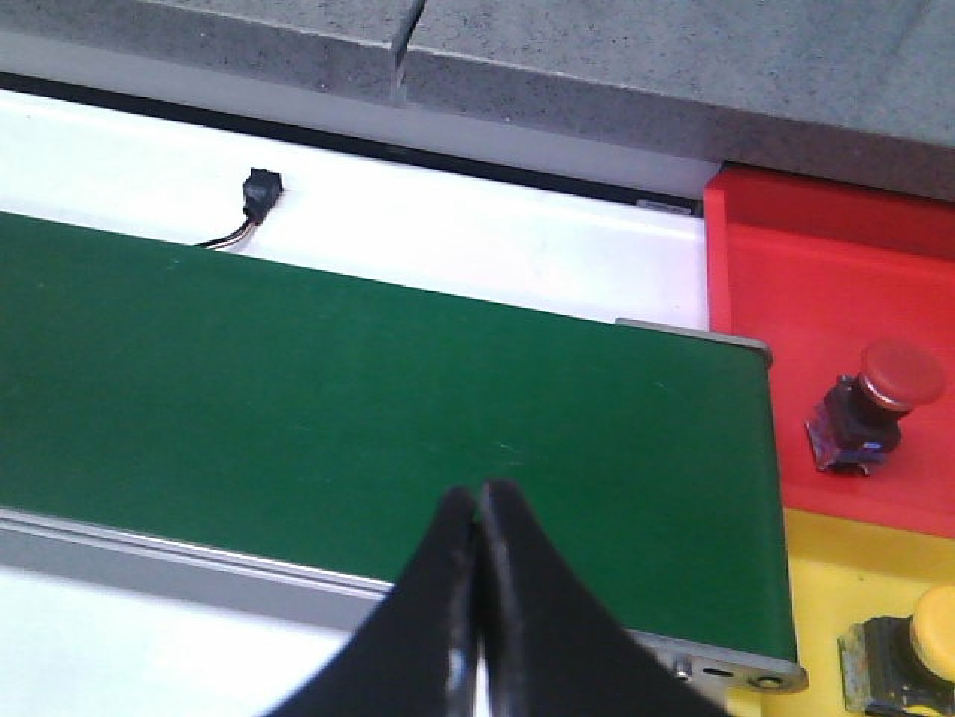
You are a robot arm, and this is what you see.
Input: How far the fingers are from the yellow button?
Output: 25 centimeters
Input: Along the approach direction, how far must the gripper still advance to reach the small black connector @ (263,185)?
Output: 40 centimeters
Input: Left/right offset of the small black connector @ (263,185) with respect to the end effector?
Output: 15 centimeters to the left
